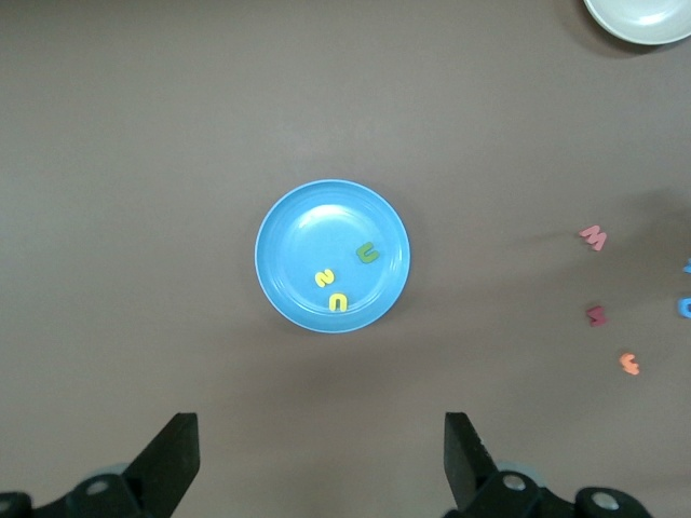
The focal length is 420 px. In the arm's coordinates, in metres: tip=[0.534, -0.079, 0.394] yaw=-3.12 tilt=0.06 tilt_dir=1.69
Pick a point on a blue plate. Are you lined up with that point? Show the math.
Blue plate: pixel (332, 250)
Going straight down, the gripper lands at: (339, 267)
Error right in the image: about -0.010 m
Error up in the image: about 0.023 m
Image right, in the arm's axes = (cos(yaw), sin(yaw)) = (cos(-3.12), sin(-3.12)) = (-1.000, -0.022)
Image up, in the arm's axes = (-sin(yaw), cos(yaw)) = (0.022, -1.000)
Move = error right * image right + error up * image up = -0.010 * (-1.000, -0.022) + 0.023 * (0.022, -1.000) = (0.011, -0.023) m
New position = tip + move = (0.534, -0.079) + (0.011, -0.023) = (0.545, -0.102) m
Length of the move = sqrt(0.011^2 + (-0.023)^2) = 0.025 m
Lined up (within 0.02 m)? 0.025 >= 0.02, so no
